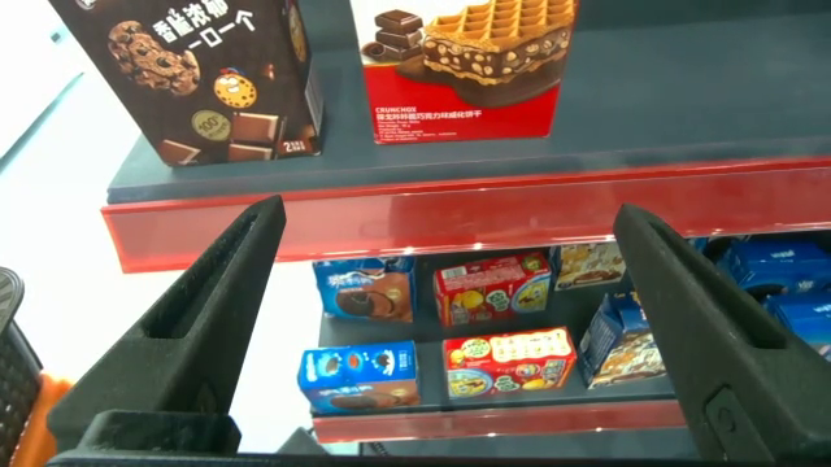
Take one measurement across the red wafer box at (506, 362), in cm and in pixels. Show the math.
Physical size: about 13.5 cm
Opposite edges: (446, 369), (576, 355)
Apparent size = sqrt((576 - 446)^2 + (369 - 355)^2) = 131 px
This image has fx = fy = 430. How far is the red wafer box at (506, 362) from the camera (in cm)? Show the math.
Distance from the camera = focal length * physical size / apparent size = 430 * 13.5 / 131 = 44.3 cm
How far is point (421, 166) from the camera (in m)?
0.20
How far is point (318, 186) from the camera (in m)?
0.20
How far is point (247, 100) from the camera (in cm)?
18.2
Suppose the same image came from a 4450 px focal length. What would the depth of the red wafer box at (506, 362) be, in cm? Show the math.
Distance from the camera = focal length * physical size / apparent size = 4450 * 13.5 / 131 = 458.6 cm
